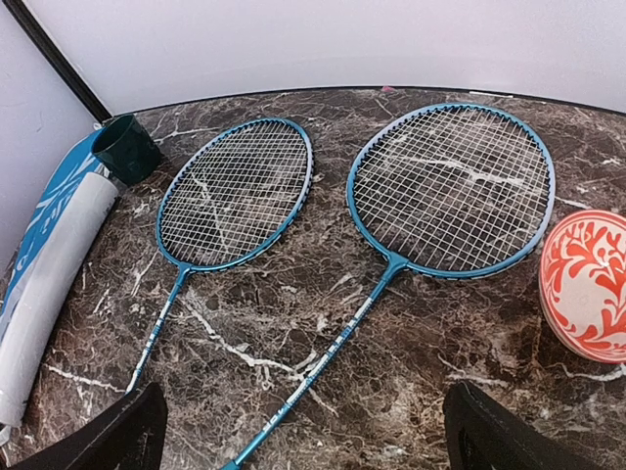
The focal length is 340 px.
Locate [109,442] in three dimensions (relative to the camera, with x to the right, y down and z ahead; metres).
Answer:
(-0.048, 0.051, 0.062)

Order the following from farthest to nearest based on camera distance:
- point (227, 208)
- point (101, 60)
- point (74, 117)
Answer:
1. point (74, 117)
2. point (101, 60)
3. point (227, 208)

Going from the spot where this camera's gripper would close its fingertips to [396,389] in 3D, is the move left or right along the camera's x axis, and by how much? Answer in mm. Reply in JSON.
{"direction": "right", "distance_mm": 69}

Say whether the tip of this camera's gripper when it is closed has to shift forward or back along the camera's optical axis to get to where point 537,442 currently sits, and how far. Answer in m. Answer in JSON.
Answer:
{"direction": "back", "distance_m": 0.040}

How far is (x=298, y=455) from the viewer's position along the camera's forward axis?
221mm

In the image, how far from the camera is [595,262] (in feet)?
0.658

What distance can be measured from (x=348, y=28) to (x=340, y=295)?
35.0 centimetres

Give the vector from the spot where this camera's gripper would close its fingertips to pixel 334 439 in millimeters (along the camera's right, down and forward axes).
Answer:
(22, 101, 127)

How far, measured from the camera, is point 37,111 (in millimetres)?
593

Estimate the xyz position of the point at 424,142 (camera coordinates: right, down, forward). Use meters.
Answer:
(0.134, -0.103, 0.346)

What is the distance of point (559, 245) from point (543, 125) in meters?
0.194

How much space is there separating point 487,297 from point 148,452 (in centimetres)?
25.5

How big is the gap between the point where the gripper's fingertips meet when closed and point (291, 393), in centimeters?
17.5

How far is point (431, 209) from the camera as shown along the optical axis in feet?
0.985

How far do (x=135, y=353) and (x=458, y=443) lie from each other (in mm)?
334

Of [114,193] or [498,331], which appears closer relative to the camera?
[498,331]

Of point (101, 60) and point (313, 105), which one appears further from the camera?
point (101, 60)

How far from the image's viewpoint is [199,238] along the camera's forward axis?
1.198 feet

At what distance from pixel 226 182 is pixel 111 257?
19.5 cm

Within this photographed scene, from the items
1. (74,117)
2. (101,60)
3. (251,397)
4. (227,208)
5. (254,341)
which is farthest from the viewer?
(74,117)

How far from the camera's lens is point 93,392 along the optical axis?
0.304 meters

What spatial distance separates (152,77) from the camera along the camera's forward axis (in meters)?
0.596

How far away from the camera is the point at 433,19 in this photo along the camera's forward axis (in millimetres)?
338

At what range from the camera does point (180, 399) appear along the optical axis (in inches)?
10.78

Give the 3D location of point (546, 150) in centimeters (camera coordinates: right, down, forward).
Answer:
(25.6, -9.0, 28.2)

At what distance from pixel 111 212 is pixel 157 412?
46.6cm

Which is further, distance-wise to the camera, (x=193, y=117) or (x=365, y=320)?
(x=193, y=117)
